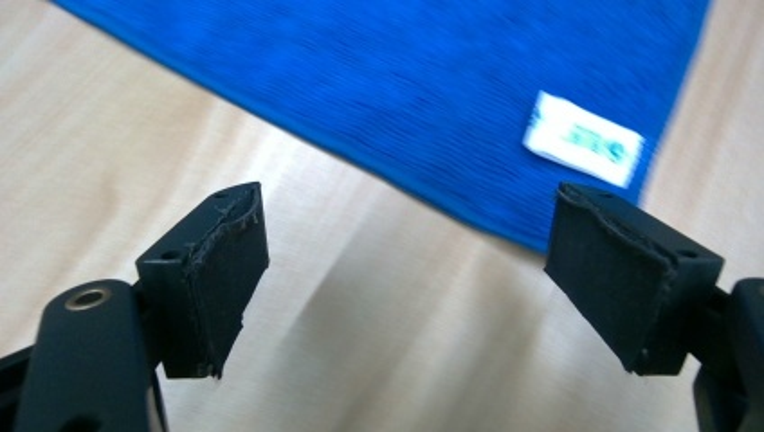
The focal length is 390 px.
[INFO] the little white label span: 3.6 centimeters
[INFO] the little white label depth value: 13.3 centimeters
[INFO] depth reading for the blue cloth: 14.6 centimeters
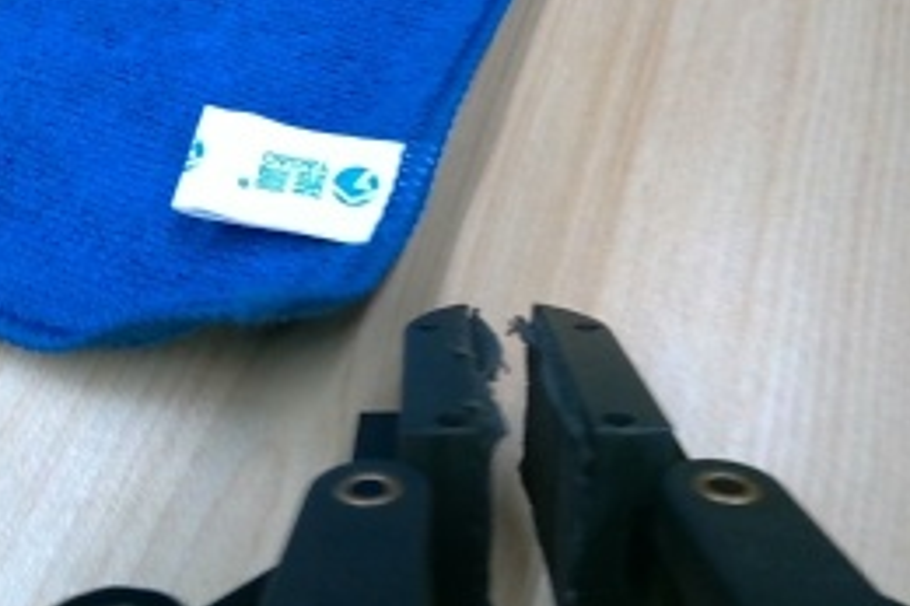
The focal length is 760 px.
[INFO] the little white label depth value: 13.3 centimeters
